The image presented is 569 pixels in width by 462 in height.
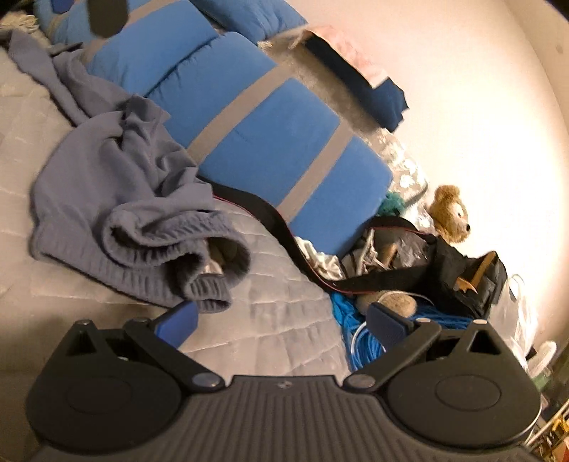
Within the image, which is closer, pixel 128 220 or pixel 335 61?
pixel 128 220

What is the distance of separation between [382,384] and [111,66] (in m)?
0.673

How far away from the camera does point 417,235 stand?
0.586 meters

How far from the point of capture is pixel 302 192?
558 mm

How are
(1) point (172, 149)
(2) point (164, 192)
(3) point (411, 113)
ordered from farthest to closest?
(3) point (411, 113), (1) point (172, 149), (2) point (164, 192)

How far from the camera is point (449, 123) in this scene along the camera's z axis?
30.81 inches

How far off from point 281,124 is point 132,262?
0.465 m

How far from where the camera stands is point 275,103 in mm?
522

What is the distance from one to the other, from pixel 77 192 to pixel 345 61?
0.676 m

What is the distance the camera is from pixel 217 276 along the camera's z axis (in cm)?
20.7

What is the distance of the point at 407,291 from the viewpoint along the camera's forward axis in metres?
0.529

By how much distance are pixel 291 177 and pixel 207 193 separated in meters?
0.279

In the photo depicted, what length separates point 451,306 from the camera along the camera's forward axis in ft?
1.500

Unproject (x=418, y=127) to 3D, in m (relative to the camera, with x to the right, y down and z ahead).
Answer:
(0.482, -0.403, 0.788)

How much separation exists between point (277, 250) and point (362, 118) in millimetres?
488

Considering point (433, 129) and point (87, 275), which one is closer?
point (87, 275)

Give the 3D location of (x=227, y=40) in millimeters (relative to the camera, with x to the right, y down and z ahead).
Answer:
(-131, -471, 482)

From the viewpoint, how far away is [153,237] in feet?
0.552

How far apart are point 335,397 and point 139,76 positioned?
25.05 inches

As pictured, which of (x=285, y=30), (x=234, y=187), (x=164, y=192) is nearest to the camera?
(x=164, y=192)

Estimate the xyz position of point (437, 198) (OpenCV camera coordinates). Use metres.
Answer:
(0.588, -0.158, 0.873)

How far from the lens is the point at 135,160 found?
28.6 centimetres

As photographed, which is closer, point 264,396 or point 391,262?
point 264,396
